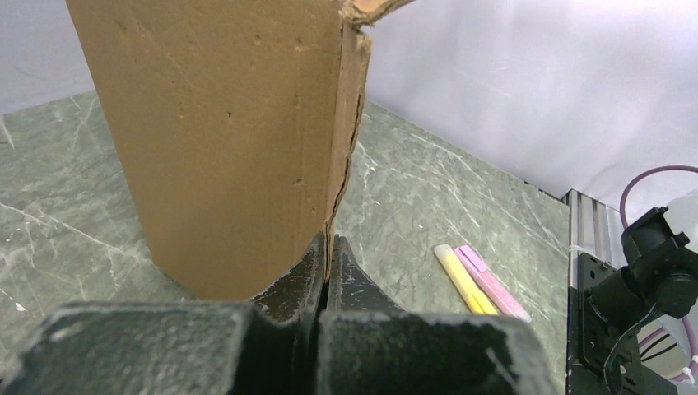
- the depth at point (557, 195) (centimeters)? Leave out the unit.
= 69.3
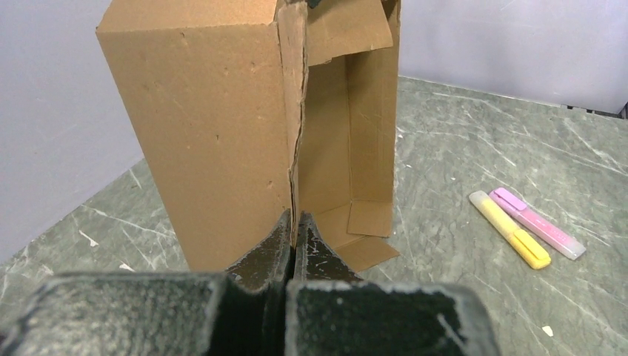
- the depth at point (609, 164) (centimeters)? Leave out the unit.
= 46.1
